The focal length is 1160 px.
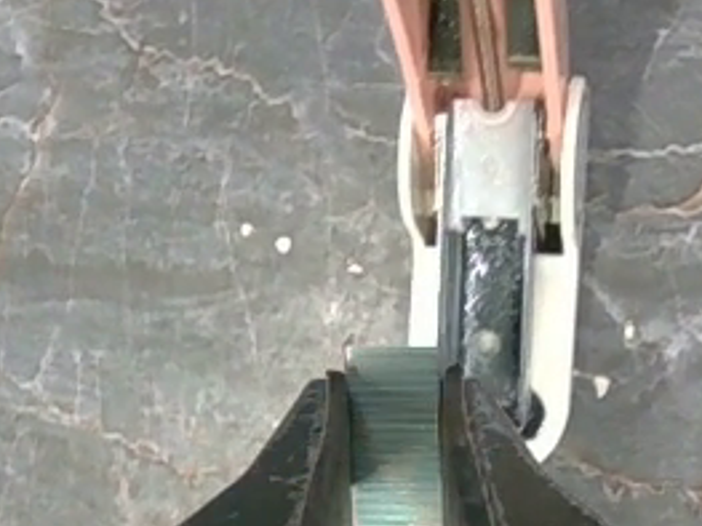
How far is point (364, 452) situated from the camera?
0.146m

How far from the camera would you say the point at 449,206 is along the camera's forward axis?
0.593 feet

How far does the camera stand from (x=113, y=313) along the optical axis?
216mm

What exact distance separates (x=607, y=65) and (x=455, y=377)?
74 mm

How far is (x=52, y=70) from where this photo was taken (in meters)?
0.219

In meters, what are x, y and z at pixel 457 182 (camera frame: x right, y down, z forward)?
(0.017, -0.012, 0.179)

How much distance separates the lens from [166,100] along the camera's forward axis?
8.38 inches

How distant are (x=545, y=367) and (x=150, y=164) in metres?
0.081

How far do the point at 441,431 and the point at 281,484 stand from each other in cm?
3.6

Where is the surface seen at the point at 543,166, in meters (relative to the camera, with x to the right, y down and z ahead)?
(0.030, -0.015, 0.179)

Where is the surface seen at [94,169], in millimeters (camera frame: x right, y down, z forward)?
(-47, -17, 217)

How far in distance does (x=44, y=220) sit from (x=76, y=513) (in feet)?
0.181

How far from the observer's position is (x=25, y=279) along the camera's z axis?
22.0 centimetres

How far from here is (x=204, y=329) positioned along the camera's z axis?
21.1cm

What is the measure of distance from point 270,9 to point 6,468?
0.099 metres

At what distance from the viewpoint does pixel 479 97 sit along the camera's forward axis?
173 millimetres

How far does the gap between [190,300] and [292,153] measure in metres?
0.033

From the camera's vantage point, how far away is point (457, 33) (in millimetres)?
160
